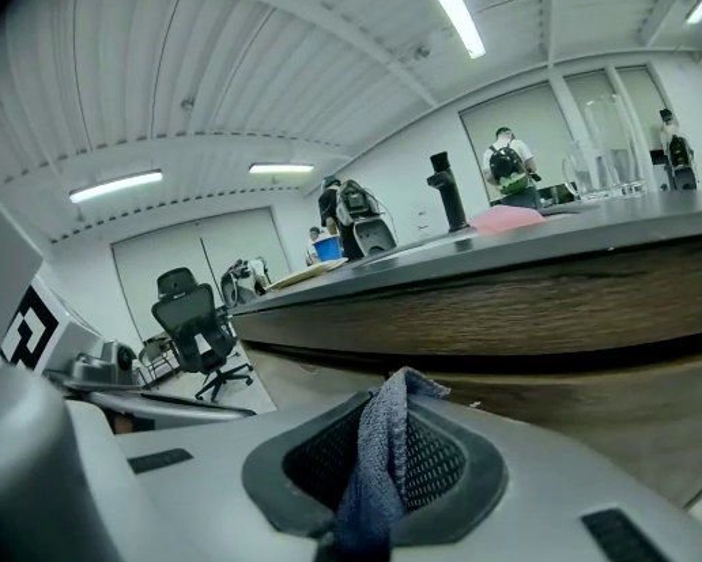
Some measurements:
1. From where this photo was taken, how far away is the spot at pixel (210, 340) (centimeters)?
156.8 centimeters
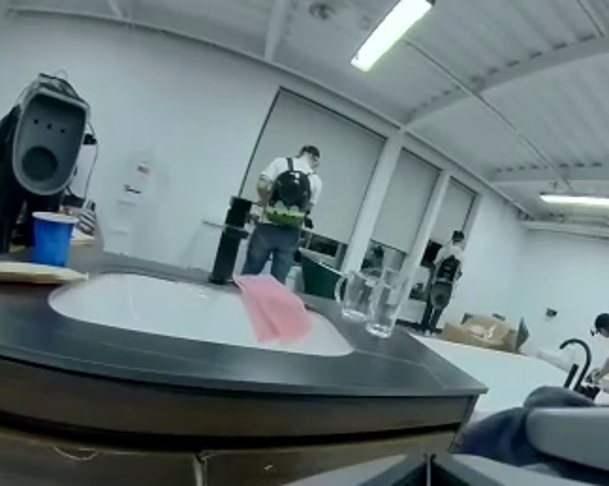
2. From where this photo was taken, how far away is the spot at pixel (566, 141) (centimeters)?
235.4 centimeters
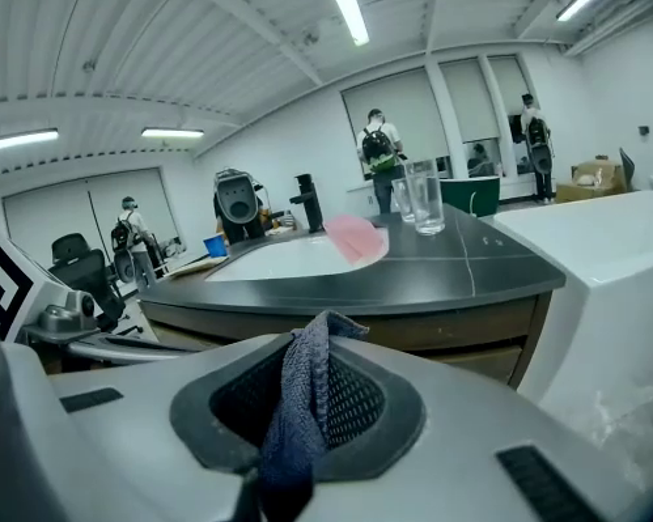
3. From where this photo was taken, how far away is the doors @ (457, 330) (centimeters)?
18.8 centimeters
